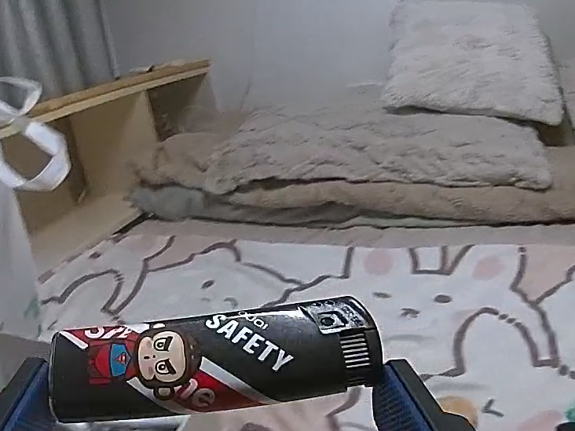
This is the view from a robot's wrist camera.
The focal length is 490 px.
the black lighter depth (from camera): 109 millimeters
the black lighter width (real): 23 millimeters
